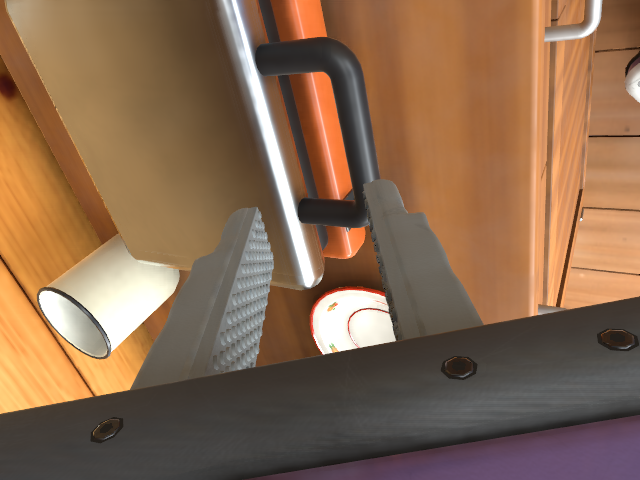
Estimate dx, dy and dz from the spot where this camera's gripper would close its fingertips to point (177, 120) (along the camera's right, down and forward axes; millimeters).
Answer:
(-82, -64, 104)

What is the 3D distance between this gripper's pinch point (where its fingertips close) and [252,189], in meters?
0.117

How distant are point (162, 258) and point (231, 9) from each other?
0.207 meters

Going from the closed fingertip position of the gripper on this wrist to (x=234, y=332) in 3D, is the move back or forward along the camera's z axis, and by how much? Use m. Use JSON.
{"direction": "back", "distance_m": 0.065}

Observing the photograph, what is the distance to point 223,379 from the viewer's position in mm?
76

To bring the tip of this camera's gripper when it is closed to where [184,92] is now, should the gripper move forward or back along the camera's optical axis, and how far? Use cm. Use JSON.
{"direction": "forward", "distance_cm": 8.9}

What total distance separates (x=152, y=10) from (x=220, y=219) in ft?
0.414

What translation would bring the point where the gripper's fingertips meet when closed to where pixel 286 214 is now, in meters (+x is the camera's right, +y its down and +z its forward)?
(-0.019, -0.009, 0.110)

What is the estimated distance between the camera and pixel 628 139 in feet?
3.297

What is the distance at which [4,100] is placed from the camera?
525mm

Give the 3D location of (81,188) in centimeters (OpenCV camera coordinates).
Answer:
(-26.4, -5.7, 55.3)

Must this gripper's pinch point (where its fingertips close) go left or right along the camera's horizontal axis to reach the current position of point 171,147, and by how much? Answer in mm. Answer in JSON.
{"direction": "left", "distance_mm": 90}

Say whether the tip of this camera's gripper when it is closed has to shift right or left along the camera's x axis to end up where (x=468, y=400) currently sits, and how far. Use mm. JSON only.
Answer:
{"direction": "right", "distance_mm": 19}

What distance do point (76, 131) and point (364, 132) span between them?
212 mm

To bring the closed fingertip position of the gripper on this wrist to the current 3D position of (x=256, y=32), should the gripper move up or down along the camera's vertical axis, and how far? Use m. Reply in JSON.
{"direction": "up", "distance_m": 0.097}

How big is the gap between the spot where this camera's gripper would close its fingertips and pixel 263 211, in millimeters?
119

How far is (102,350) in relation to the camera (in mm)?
516

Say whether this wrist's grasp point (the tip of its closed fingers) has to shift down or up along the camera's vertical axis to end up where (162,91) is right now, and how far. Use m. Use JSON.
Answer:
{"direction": "up", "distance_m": 0.078}

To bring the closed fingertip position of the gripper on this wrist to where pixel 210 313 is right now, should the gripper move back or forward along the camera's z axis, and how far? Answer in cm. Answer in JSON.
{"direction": "back", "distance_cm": 6.8}

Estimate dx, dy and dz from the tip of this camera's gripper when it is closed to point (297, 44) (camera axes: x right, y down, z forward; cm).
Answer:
(-1.0, -8.7, 5.2)
